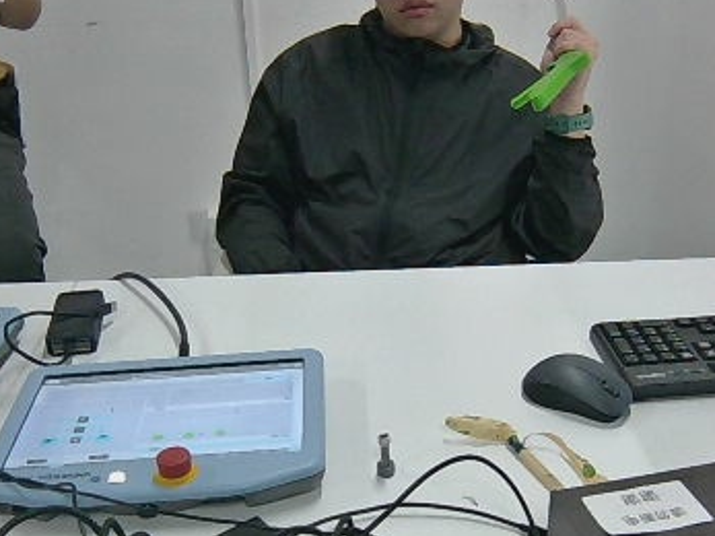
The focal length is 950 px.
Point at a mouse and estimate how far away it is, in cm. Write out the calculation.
Position in the image: (571, 382)
Opposite edges: (529, 371), (630, 399)
Span in the image = √((630 - 529)² + (399 - 371)²) = 105 px
Actual span ≈ 10.0 cm
Distance from the camera = focal length · actual span / span in the image = 950 · 10.0 / 105 = 90.5 cm
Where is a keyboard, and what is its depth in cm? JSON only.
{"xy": [703, 353], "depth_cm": 97.4}
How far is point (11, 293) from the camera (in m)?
1.183
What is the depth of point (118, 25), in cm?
221.5
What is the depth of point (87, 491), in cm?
78.2
